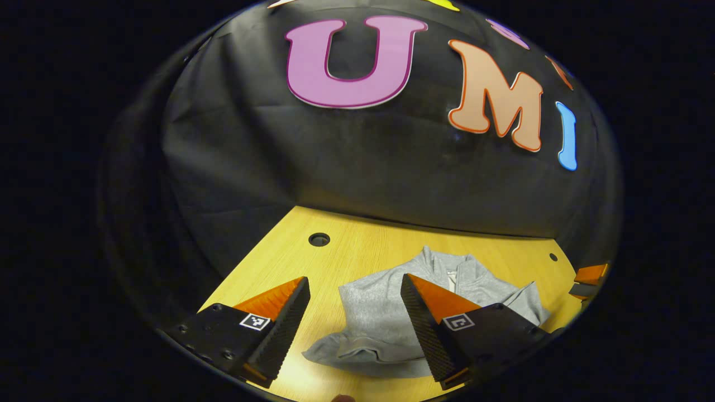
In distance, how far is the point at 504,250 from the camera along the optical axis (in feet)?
1.281

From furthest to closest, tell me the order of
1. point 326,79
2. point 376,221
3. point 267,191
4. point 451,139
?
point 376,221 > point 267,191 > point 451,139 > point 326,79

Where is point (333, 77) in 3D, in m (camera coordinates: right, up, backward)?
(-0.044, 0.270, -0.253)

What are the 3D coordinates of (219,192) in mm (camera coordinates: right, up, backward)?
(-391, 36, -398)

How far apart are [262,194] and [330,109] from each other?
0.996 feet

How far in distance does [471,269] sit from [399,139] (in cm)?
34.8

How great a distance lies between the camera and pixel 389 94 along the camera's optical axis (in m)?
0.267

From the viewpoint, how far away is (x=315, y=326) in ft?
0.736

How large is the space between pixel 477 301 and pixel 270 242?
1.623 feet

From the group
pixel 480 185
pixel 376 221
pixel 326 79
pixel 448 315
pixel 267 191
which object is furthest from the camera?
pixel 376 221

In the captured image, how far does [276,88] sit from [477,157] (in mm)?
464

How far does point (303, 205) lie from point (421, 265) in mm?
359

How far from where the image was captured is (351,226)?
48.7 cm

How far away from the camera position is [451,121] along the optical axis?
0.284m

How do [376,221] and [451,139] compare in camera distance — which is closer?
[451,139]

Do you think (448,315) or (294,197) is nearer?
(448,315)

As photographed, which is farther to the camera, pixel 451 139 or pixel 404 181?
pixel 404 181

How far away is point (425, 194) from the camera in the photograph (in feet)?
1.311

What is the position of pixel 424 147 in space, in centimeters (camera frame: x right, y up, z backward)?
(13.6, 13.2, -32.9)

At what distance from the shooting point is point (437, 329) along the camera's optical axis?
63 mm

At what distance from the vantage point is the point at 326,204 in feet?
1.536

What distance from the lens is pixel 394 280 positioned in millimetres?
304

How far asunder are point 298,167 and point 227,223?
33.1 cm
